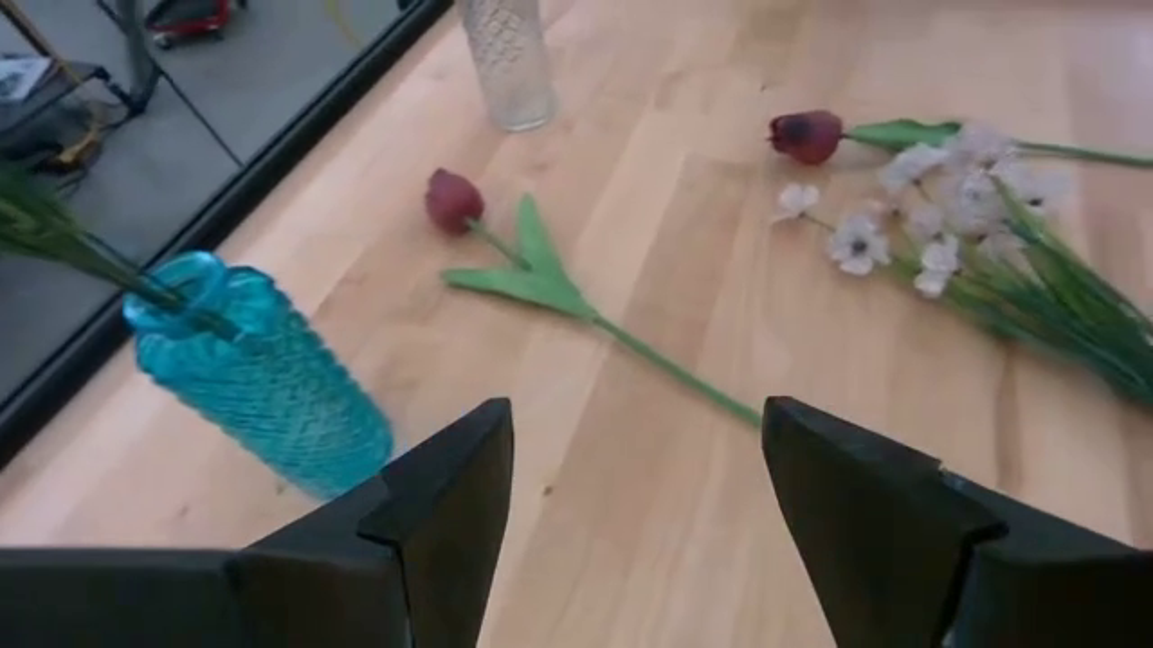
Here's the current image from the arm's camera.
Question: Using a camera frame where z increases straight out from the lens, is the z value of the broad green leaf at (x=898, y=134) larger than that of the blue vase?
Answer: yes

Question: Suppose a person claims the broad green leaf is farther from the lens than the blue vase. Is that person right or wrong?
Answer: right

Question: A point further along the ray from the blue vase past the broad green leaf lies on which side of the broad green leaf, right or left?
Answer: right

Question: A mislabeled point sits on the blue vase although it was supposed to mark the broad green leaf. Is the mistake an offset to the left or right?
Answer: left

